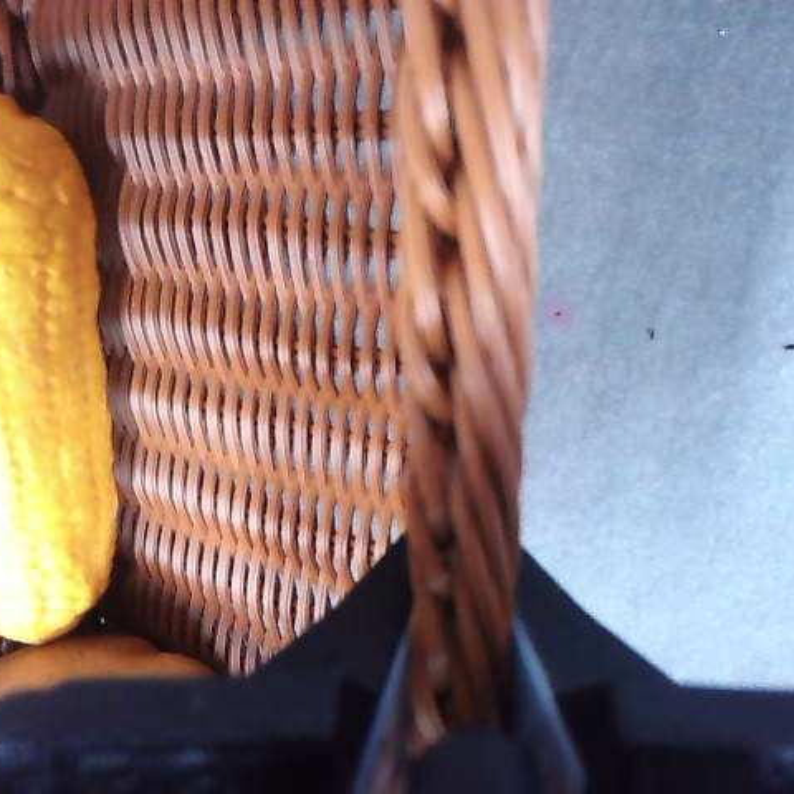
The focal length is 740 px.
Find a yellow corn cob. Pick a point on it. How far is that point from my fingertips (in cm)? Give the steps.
Where the fingertips would meet: at (464, 538), depth ≈ 13.4 cm
Yellow corn cob: at (14, 348), depth ≈ 18.5 cm
Forward = object depth - fingertip depth = 18.5 - 13.4 = 5.1 cm
Right of the fingertips ≈ -11.1 cm
Down from the fingertips ≈ -3.7 cm
Distance = √(forward² + right² + down²) = √(5.1² + (-11.1)² + (-3.7)²) = 12.8 cm
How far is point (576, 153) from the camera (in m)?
0.293
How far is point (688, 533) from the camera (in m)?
0.315
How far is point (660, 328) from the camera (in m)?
0.301
